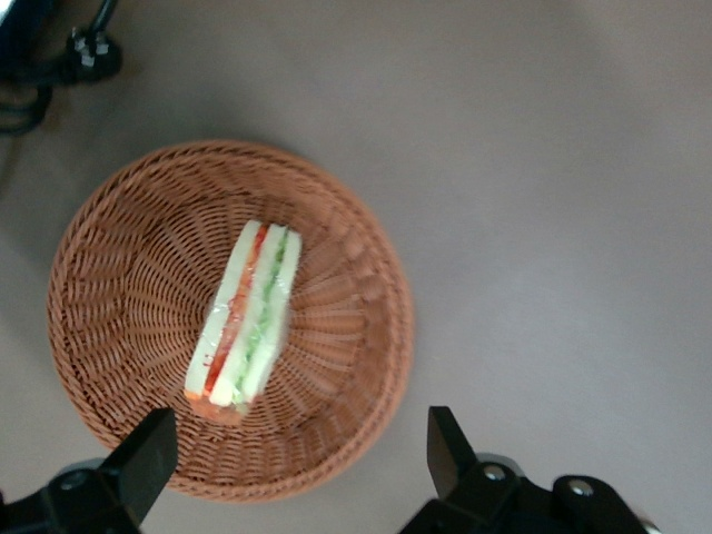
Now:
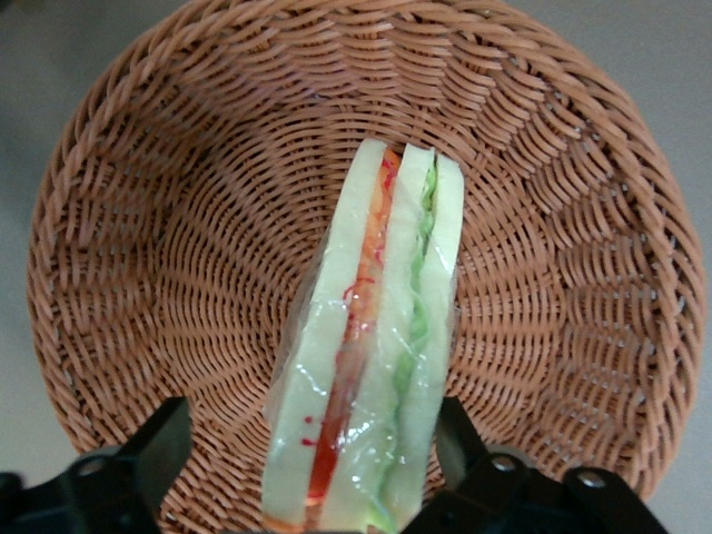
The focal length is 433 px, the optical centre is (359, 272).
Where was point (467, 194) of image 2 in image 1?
[307, 249]
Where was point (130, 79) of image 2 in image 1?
[118, 189]
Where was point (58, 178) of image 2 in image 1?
[73, 239]
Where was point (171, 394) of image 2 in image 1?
[132, 371]
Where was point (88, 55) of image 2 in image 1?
[85, 159]
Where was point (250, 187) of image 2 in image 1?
[186, 242]
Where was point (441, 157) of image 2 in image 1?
[289, 231]
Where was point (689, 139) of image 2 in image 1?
[426, 222]
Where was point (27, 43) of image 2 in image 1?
[45, 151]
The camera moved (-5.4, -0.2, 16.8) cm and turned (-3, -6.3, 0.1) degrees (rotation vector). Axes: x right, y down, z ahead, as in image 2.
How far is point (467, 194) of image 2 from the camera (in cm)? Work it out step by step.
Match in image 1: (307, 249)
Lens distortion: small
With the camera's turn undone = (307, 249) rotated by (3, 6.3, -0.1) degrees = (355, 226)
Disparity in x = 355 - 467 = -112 px
Pixels from centre = 355 - 359 = -4 px
Depth = (focal length * move right - pixels from centre * move ahead) / disparity = (433 * (-5.4) - (-4) * 16.8) / (-112) = (-2338.2 - (-67.2)) / (-112) = -2271 / (-112) = 20.3 cm
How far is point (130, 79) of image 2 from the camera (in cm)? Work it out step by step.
Match in image 1: (118, 189)
Lens distortion: small
With the camera's turn undone = (118, 189) rotated by (3, 6.3, -0.1) degrees = (175, 171)
Disparity in y = 171 - 79 = 92 px
Pixels from centre = 171 - 272 = -101 px
Depth = (focal length * move down - pixels from centre * move ahead) / disparity = (433 * (-0.2) - (-101) * 16.8) / 92 = (-86.6 - (-1696.8)) / 92 = 1610.2 / 92 = 17.5 cm
